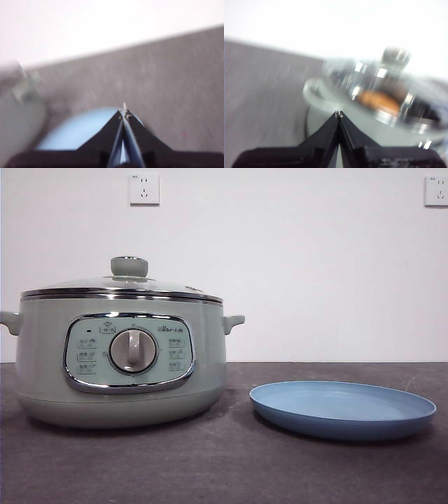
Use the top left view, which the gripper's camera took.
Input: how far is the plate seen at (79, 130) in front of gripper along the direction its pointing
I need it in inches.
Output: 7.5 in
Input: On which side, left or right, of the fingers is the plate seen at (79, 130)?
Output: Left
